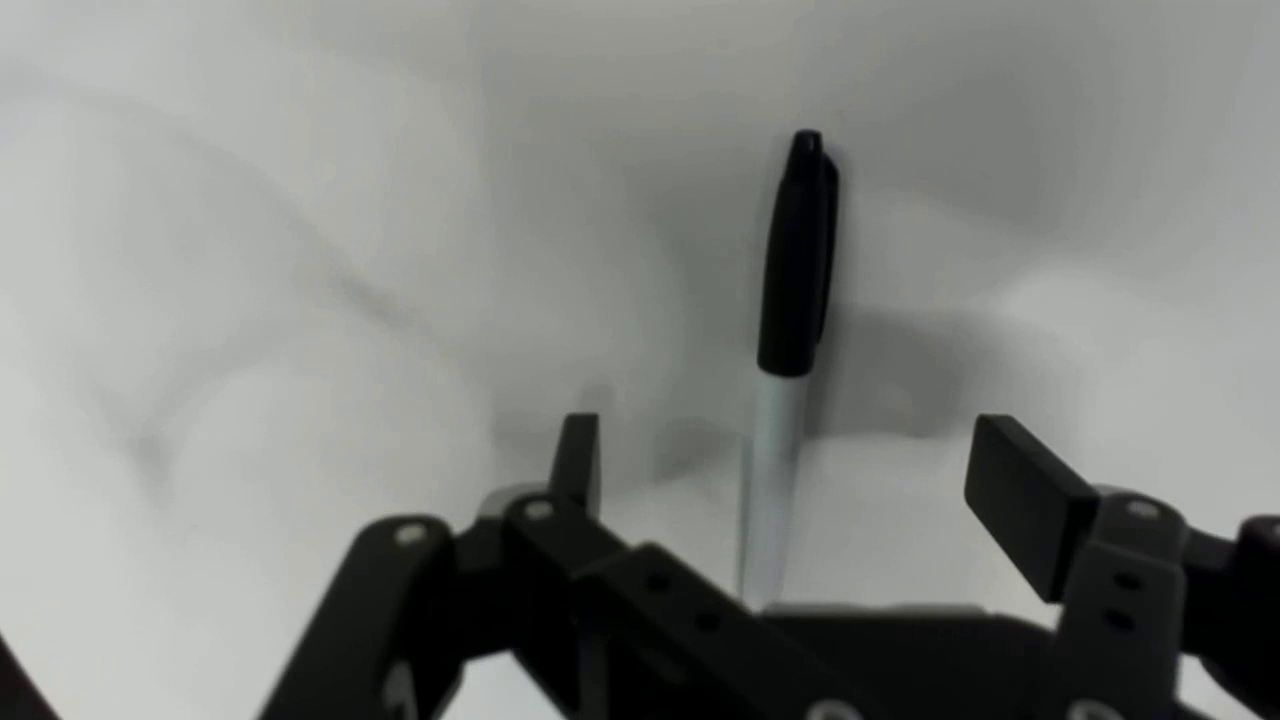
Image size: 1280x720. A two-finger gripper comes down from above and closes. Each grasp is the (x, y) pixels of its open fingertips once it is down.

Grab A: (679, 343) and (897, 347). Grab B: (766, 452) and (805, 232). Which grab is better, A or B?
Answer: A

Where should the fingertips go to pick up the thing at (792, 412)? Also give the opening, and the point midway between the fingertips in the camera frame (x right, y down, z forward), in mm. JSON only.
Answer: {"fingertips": [[713, 397], [848, 404]], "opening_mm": 35, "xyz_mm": [35, 10, 190]}

